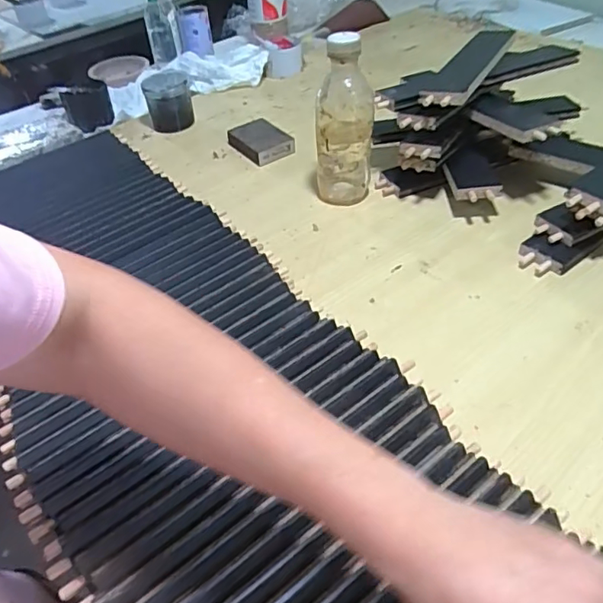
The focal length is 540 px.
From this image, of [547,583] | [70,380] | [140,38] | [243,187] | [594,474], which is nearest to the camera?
[547,583]

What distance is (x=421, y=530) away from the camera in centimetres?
26.4

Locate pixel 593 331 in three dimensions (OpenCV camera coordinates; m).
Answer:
(0.295, 0.031, 0.569)

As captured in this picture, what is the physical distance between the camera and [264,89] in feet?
3.479

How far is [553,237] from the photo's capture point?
0.649 m

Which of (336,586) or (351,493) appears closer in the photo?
(351,493)

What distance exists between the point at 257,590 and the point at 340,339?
0.228 meters

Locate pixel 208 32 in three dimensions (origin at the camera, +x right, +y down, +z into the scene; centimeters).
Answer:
(-19.5, -56.3, 111.9)

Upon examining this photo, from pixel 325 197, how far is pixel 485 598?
23.12 inches

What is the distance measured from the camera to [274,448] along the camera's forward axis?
0.908 ft

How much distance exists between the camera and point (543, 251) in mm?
647

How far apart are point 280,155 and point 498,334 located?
1.475 feet

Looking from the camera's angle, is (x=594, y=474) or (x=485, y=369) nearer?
(x=594, y=474)

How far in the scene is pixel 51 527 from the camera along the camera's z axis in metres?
0.398

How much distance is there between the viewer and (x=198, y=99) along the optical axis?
3.507 feet

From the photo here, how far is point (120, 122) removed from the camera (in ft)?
3.268

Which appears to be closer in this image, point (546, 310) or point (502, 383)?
point (502, 383)

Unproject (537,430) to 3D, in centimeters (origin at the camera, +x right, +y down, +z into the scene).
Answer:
(20.3, 11.1, 48.3)

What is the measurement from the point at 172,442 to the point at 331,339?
23.3cm

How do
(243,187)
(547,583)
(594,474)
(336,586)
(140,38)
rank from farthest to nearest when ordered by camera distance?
1. (140,38)
2. (243,187)
3. (594,474)
4. (336,586)
5. (547,583)

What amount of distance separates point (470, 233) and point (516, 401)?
26.3 centimetres

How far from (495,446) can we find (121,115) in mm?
869

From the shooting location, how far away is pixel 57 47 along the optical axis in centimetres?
145.7
